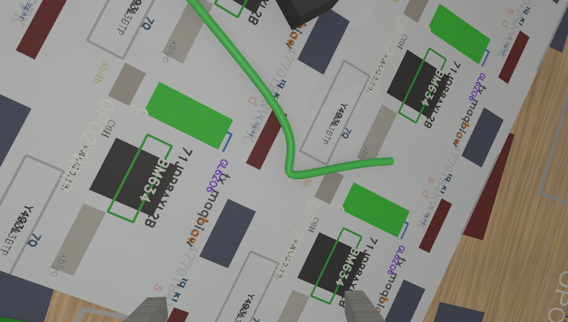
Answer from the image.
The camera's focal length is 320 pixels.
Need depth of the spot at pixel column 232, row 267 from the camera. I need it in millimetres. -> around 253 mm
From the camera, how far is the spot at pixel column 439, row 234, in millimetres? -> around 290 mm
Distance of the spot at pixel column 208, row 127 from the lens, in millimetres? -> around 244 mm
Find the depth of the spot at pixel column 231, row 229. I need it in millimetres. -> around 251 mm
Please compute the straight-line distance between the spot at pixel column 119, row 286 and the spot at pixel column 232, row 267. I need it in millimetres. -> around 82 mm
